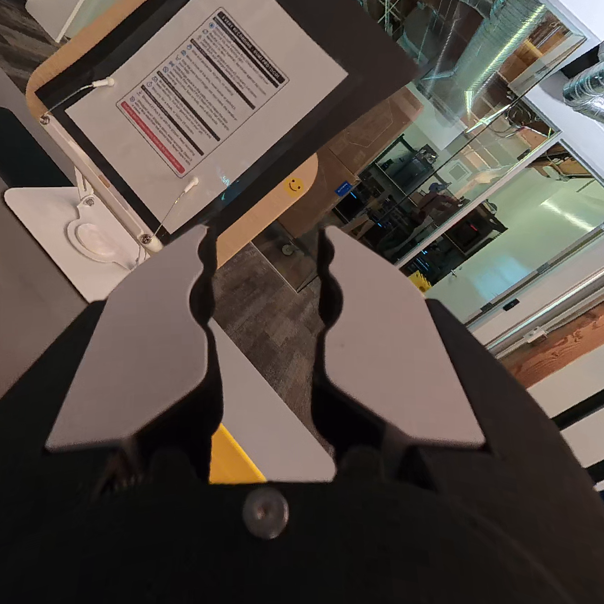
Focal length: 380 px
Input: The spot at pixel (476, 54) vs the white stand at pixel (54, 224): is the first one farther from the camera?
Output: yes
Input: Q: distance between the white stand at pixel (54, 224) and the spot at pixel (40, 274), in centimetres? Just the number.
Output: 10.0
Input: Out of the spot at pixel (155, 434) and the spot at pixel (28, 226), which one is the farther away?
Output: spot at pixel (28, 226)
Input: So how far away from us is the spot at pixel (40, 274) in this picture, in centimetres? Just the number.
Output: 44.4
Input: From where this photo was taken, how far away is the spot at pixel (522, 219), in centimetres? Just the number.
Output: 453.1
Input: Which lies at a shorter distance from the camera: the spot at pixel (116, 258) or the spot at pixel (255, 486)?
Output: spot at pixel (255, 486)
